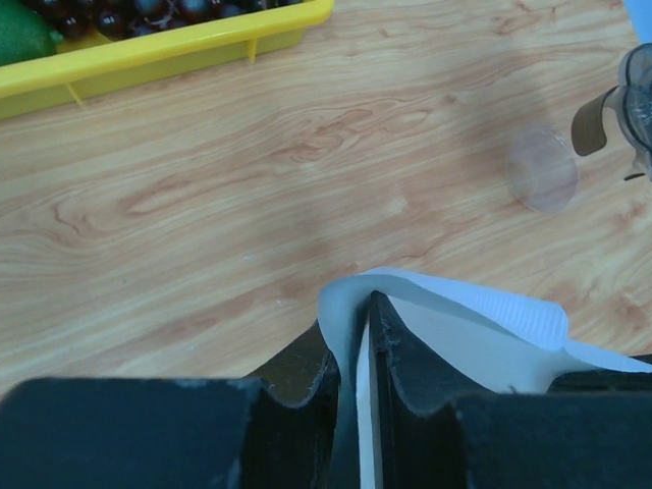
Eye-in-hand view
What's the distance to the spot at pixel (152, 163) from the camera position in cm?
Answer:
33.0cm
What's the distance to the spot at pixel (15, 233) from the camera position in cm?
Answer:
30.5cm
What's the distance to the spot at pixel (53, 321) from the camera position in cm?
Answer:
30.3cm
